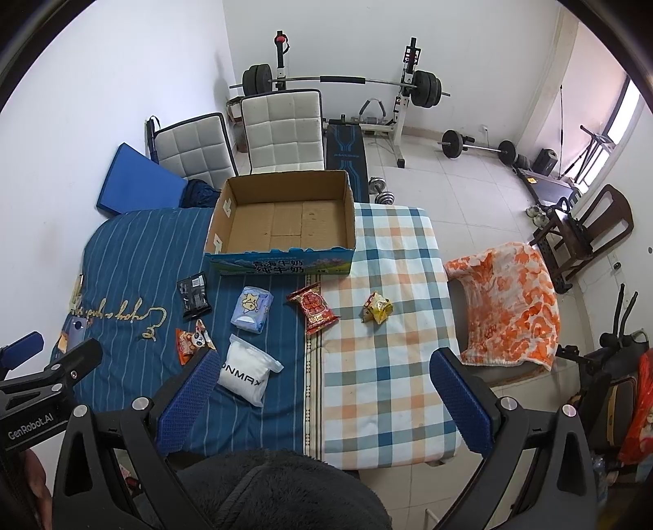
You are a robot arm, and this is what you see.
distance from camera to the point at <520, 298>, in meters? It's about 0.528 m away.
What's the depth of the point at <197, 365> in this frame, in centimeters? About 9.3 cm.
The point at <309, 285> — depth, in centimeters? That's 56.5 cm.
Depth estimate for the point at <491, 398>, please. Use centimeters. Looks like 7.0 cm.
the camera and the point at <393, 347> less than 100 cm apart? Yes
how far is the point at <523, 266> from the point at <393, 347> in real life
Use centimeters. It comes to 43.5 cm.
